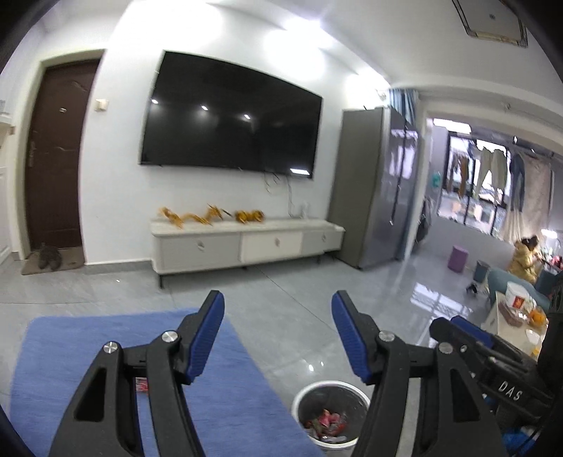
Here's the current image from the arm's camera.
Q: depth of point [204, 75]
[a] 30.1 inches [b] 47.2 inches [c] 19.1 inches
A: [b]
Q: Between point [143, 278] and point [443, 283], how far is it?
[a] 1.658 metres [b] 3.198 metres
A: [b]
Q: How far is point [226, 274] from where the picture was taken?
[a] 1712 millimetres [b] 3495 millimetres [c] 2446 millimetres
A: [a]
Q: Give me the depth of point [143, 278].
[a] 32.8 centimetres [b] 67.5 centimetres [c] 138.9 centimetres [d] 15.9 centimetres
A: [c]
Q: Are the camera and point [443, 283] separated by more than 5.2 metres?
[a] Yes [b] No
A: [b]
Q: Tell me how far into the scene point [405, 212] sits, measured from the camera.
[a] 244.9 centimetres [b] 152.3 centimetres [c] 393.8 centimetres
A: [a]
